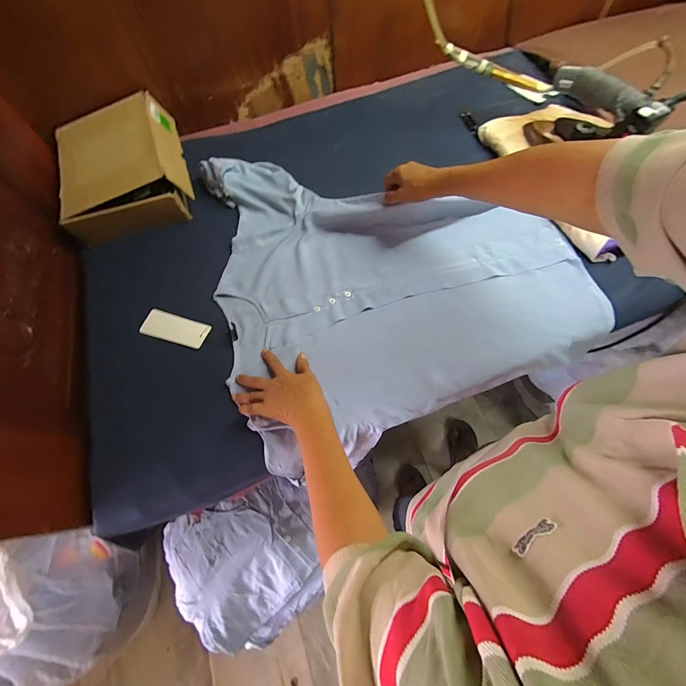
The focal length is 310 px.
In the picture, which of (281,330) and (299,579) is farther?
(299,579)

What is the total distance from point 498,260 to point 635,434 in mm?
427

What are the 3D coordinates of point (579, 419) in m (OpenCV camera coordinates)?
(0.213, 0.069, 0.278)

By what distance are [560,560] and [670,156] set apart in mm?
302

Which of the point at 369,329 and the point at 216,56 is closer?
the point at 369,329

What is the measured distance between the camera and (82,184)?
59.7cm

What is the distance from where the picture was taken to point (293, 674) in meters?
0.994

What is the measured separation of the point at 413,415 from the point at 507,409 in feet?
3.302

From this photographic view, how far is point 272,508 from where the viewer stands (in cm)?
68.5

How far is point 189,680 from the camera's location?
107.4cm

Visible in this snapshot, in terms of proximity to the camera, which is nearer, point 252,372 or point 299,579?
point 252,372

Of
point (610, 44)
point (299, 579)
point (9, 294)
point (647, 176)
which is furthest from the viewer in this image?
point (610, 44)

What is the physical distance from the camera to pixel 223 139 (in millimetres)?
755

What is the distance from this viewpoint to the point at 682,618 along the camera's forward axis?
0.391ft

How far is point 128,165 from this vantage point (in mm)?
597

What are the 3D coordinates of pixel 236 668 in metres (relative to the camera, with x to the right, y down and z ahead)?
(-0.329, 1.014, 0.961)

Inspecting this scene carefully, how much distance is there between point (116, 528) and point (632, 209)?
0.690m

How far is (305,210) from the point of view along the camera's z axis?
616 mm

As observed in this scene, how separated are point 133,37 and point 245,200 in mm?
363

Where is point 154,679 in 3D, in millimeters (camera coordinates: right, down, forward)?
(-650, 1161, 1065)

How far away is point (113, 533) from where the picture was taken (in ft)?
1.399

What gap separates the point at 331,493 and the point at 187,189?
60.9cm

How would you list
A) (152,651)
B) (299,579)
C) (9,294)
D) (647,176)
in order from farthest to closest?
(152,651) → (299,579) → (9,294) → (647,176)
